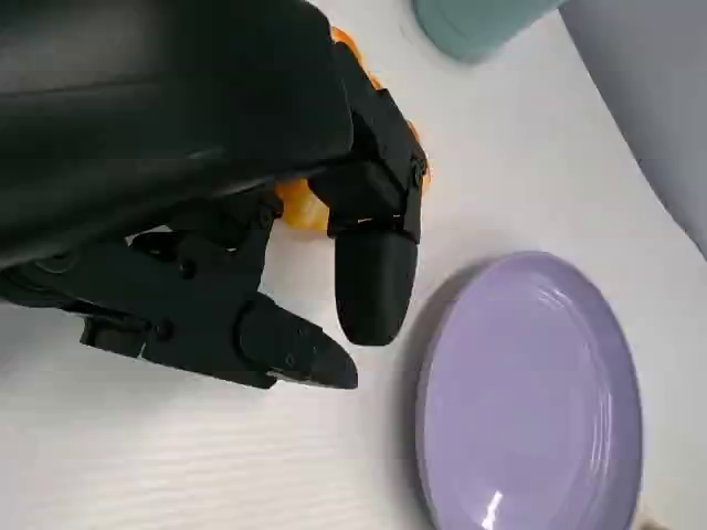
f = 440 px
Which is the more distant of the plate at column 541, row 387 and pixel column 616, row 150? Looks like pixel column 616, row 150.
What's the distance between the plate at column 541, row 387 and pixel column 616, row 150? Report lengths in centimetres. I get 24.5 cm.
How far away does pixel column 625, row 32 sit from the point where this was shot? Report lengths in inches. About 14.7 in from the camera.
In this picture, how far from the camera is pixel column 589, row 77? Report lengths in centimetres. Maybe 38.2 cm.
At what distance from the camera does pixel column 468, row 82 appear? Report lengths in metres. Roughly 0.295 m.
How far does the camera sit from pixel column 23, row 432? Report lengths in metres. Pixel column 23, row 432 sits about 0.146 m away.
